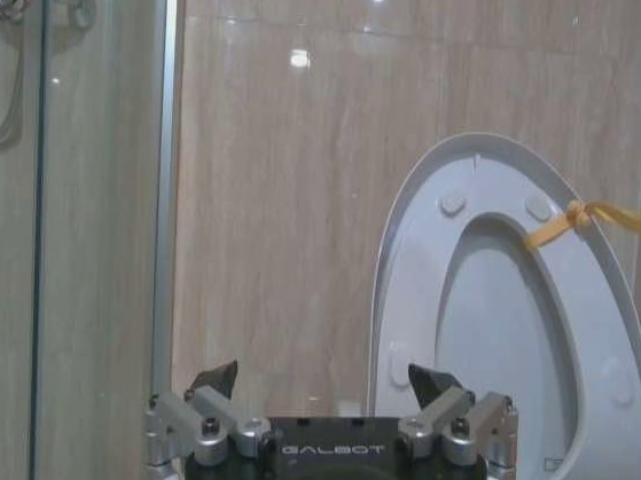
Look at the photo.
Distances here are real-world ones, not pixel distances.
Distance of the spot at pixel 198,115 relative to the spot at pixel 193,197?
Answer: My estimate is 140 mm.
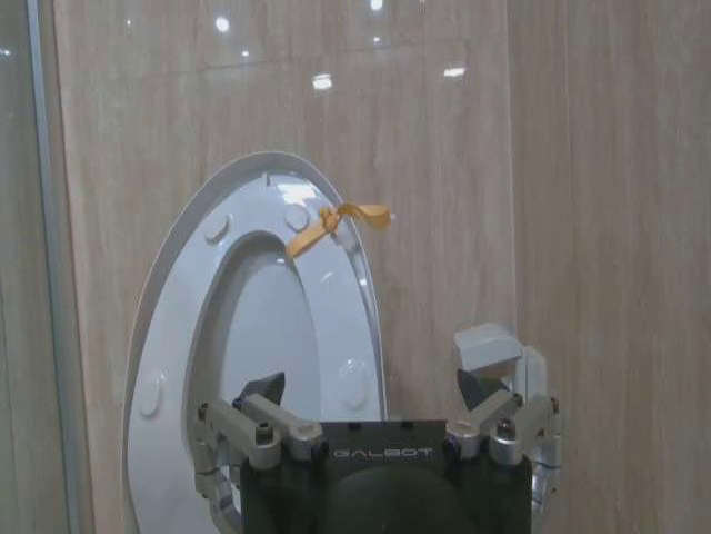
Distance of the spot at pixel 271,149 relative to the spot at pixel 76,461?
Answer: My estimate is 744 mm.
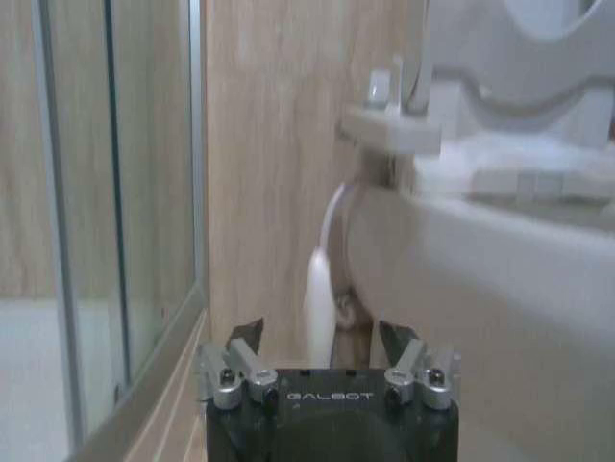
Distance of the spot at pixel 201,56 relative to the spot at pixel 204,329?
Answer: My estimate is 499 mm.
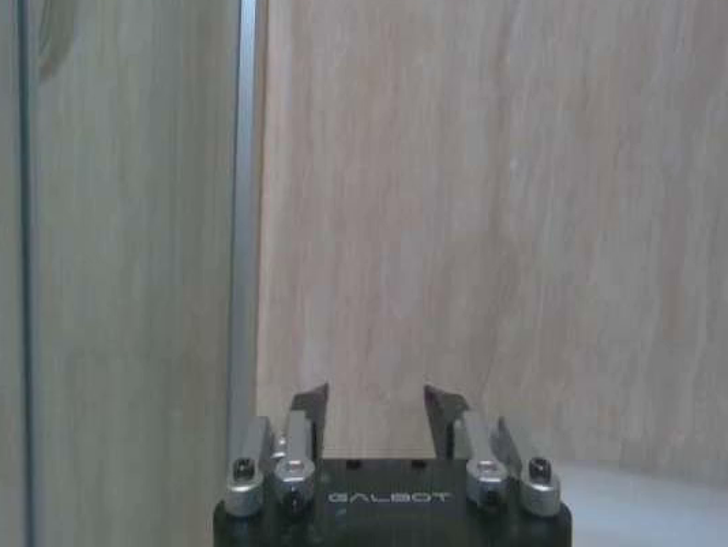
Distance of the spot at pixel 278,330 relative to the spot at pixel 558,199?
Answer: My estimate is 441 mm.
